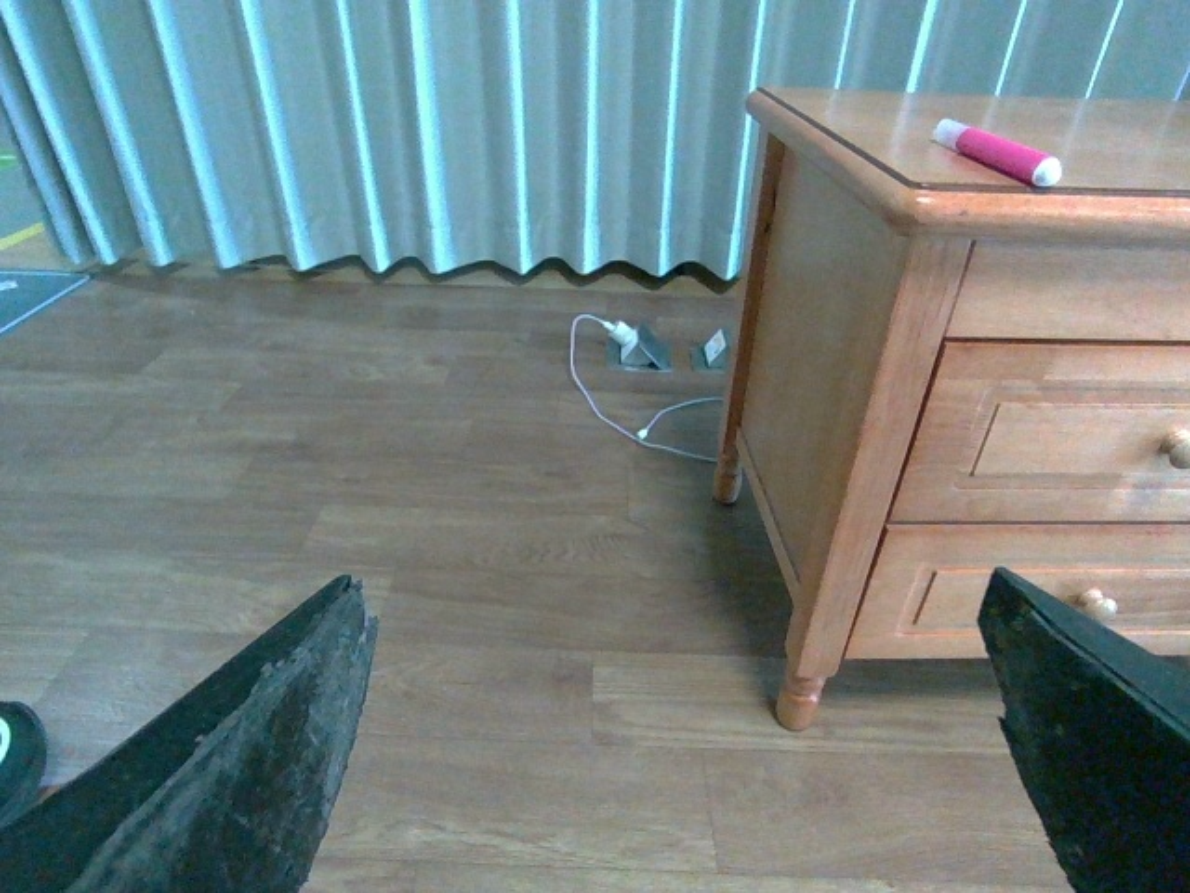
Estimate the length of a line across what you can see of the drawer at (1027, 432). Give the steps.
True size ≈ 17.7 cm
Endpoints: (919, 432), (1170, 432)
Size in pixels = 1170 - 919 = 251 px
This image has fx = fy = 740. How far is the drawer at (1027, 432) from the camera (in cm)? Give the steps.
Depth = focal length × true size / size in pixels = 740 × 17.7 / 251 = 52.2 cm
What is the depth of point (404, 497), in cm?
100.3
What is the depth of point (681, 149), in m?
1.488
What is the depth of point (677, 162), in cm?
150.3
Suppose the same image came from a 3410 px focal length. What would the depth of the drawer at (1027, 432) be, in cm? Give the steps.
Depth = focal length × true size / size in pixels = 3410 × 17.7 / 251 = 240.5 cm
